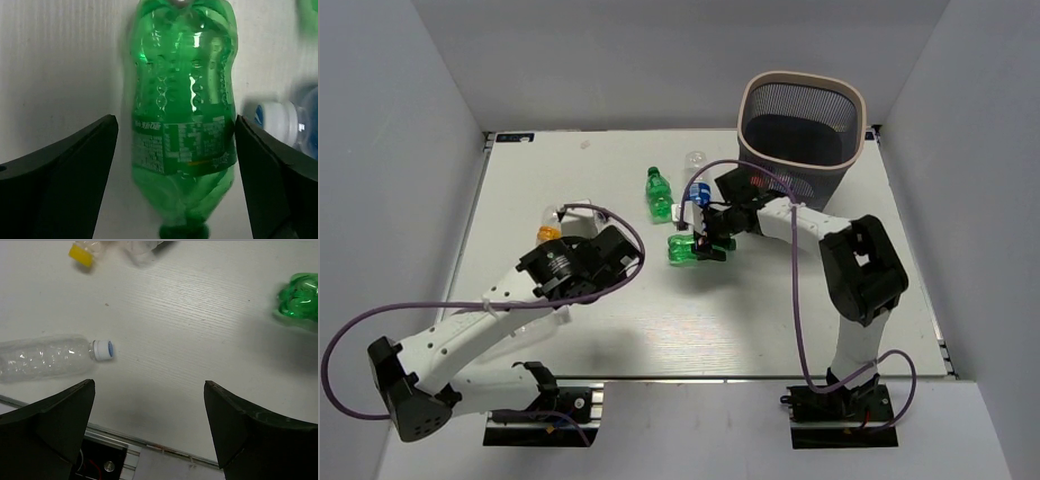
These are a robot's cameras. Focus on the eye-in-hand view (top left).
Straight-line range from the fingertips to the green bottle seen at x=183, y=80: 2.8cm.
